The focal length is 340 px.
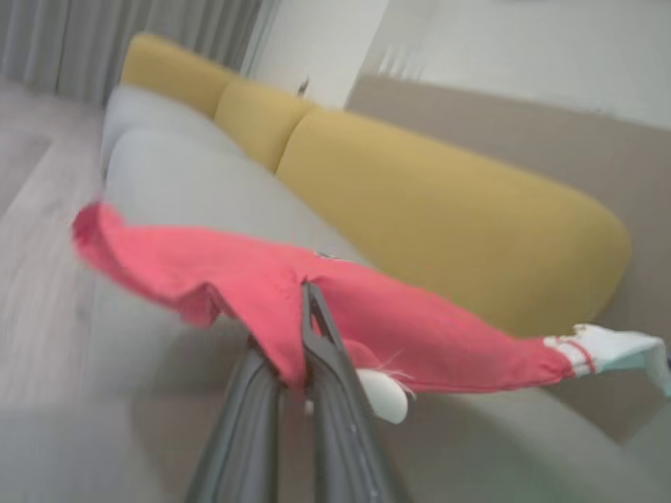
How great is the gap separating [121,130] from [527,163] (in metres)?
1.35

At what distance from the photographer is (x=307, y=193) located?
1.24 metres

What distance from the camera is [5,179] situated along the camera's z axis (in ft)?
3.44

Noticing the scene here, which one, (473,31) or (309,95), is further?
(309,95)

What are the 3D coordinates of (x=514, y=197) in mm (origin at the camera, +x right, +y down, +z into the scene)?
(344, -104, 711)

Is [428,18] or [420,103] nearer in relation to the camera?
[420,103]

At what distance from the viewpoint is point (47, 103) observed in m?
2.12

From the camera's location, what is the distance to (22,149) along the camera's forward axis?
132.2cm

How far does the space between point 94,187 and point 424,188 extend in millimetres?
1291

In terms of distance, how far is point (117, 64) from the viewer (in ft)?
8.65

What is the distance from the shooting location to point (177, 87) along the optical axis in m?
2.22

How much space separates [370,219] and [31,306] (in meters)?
0.85

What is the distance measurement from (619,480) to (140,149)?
1.13 metres

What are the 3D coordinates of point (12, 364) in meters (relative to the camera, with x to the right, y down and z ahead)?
(-0.595, 0.208, 0.539)

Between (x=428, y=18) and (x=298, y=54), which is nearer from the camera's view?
(x=428, y=18)

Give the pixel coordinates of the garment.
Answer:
(404, 321)

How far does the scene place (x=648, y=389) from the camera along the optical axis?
0.72 meters

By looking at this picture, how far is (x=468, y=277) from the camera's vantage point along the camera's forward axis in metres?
0.72
